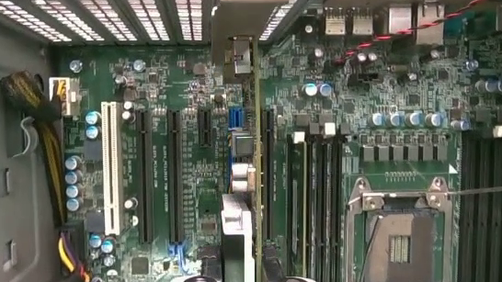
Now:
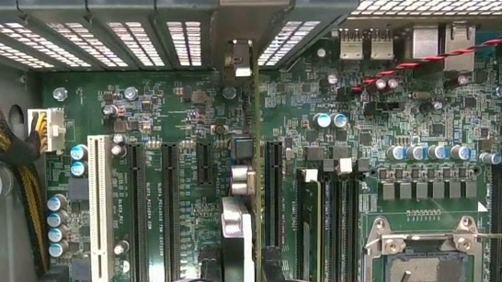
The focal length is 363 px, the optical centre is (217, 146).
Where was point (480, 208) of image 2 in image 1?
[451, 170]
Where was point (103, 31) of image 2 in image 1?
[120, 3]
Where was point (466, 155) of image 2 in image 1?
[438, 122]
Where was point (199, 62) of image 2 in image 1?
[200, 37]
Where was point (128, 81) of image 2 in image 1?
[136, 54]
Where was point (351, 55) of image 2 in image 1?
[335, 31]
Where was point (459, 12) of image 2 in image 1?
out of view
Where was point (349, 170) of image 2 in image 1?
[333, 133]
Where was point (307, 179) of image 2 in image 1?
[295, 141]
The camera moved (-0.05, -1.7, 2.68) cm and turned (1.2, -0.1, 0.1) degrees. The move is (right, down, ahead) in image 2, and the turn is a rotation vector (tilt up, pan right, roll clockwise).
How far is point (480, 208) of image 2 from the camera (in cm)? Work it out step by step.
Match in image 1: (451, 170)
Lens distortion: small
Without the rotation = (451, 170) rotated by (-1.2, 0.1, -0.1) degrees = (452, 177)
Parallax in y = 177 - 208 = -31 px
Pixels from centre = 177 - 146 = 31 px
Depth = (focal length * move down - pixels from centre * move ahead) / parallax = (363 * (-1.7) - 31 * 2.68) / (-31) = (-617.1 - 83.08) / (-31) = -700.18 / (-31) = 22.6 cm
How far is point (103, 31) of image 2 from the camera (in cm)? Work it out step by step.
Match in image 1: (120, 3)
Lens distortion: small
Without the rotation = (120, 3) rotated by (-1.2, 0.1, -0.1) degrees = (121, 12)
Parallax in y = 12 - 31 = -19 px
Pixels from centre = 12 - 146 = -134 px
Depth = (focal length * move down - pixels from centre * move ahead) / parallax = (363 * (-1.7) - (-134) * 2.68) / (-19) = (-617.1 - (-359.12)) / (-19) = -257.98 / (-19) = 13.6 cm
